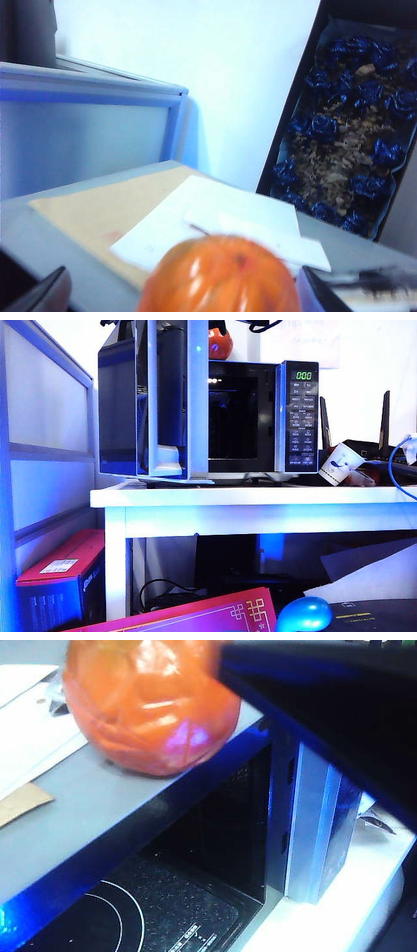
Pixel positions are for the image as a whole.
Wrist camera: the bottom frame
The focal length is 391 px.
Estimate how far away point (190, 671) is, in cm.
14.9
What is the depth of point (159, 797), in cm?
19.1
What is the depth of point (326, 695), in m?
0.103
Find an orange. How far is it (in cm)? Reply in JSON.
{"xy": [151, 704], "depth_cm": 15.1}
